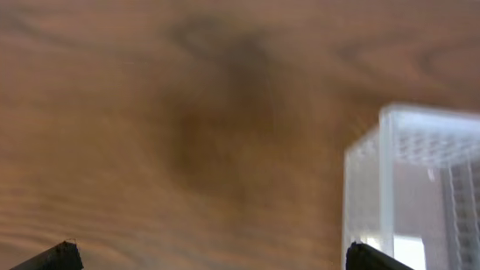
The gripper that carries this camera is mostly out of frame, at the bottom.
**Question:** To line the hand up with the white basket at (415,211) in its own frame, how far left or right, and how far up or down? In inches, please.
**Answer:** 8.1 inches to the right, then 3.9 inches down

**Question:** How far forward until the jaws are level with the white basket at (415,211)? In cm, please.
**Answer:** 16.0 centimeters

